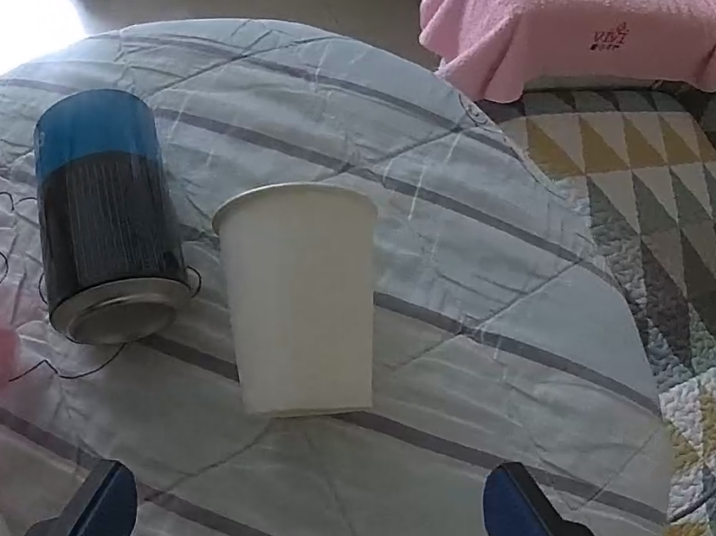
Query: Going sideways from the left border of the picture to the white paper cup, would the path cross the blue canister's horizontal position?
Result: yes
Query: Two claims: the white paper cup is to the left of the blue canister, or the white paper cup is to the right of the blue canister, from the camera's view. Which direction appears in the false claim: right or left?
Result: left
